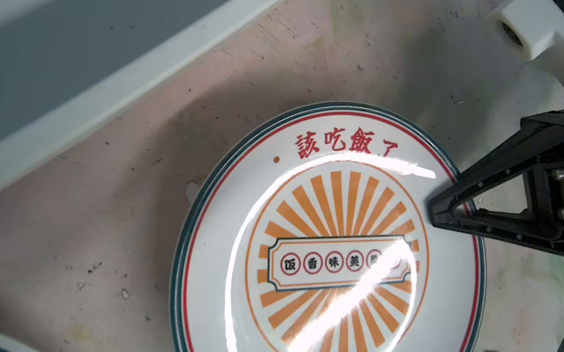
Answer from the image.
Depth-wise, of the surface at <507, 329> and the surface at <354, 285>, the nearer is the surface at <354, 285>.
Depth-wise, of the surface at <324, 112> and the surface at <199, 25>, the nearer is the surface at <199, 25>.
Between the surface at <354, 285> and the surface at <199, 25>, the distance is 14.9 centimeters.
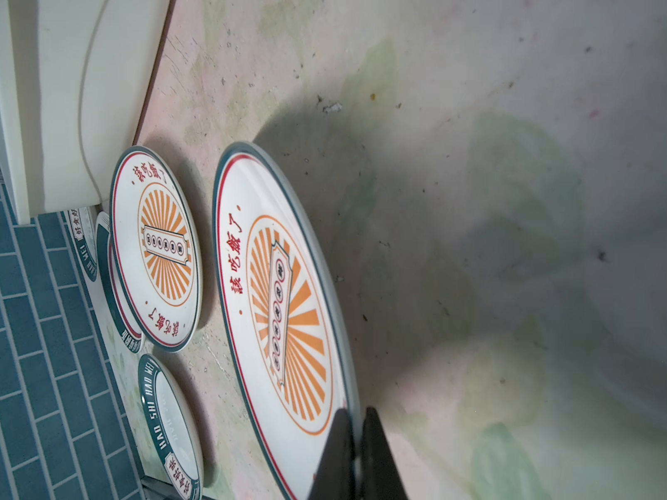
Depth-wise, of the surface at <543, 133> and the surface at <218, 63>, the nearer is the surface at <543, 133>.
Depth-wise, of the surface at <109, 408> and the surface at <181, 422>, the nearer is the surface at <181, 422>.
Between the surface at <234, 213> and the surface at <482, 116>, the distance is 14.1 centimeters.
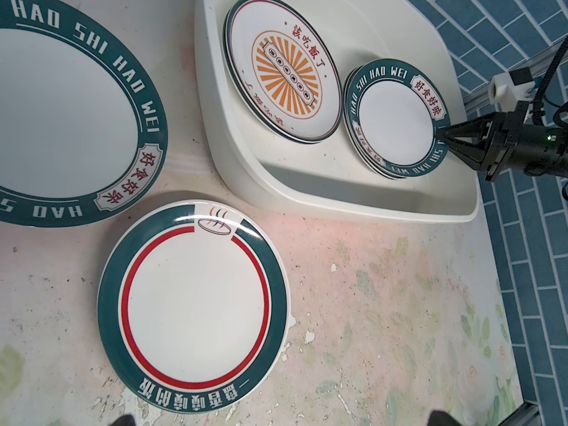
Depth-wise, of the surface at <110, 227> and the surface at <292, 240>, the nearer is the surface at <110, 227>.
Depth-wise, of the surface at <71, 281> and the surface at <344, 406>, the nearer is the surface at <71, 281>.
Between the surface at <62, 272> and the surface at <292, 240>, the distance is 23.0 centimeters.
